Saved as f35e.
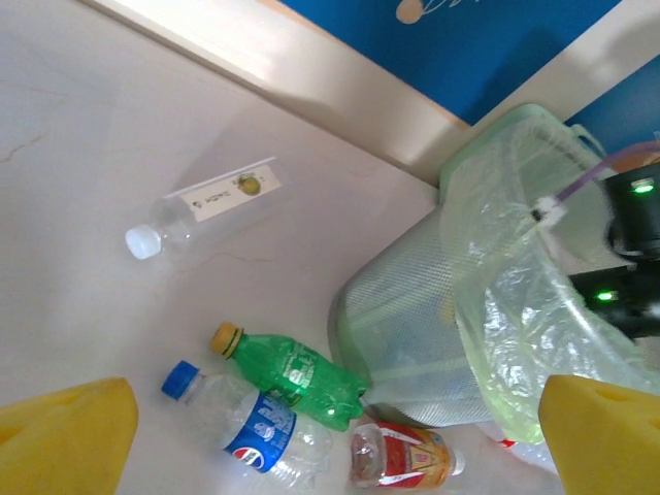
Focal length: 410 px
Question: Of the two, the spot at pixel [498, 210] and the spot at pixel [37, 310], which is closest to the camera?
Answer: The spot at pixel [498, 210]

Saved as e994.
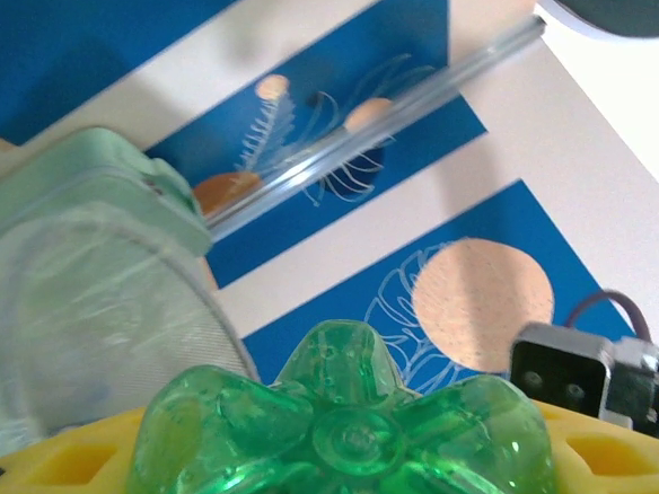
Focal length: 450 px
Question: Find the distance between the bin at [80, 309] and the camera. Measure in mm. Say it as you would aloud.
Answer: Three hundred seventy-six millimetres

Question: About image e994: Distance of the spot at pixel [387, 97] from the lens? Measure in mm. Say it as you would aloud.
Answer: Eight hundred forty-eight millimetres

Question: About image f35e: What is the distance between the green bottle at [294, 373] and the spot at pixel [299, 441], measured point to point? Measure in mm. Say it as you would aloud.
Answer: Fifty-seven millimetres

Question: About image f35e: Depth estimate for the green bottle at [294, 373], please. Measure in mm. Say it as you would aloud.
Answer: Three hundred seventy-one millimetres

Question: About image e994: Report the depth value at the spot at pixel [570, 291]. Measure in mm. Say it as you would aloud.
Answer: Seven hundred fifty-two millimetres

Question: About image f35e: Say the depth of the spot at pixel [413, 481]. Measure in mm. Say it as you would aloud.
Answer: Three hundred ninety-six millimetres

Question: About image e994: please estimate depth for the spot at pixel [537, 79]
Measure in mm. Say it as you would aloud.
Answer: Eight hundred forty-three millimetres

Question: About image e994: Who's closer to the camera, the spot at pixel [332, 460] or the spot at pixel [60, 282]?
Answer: The spot at pixel [332, 460]

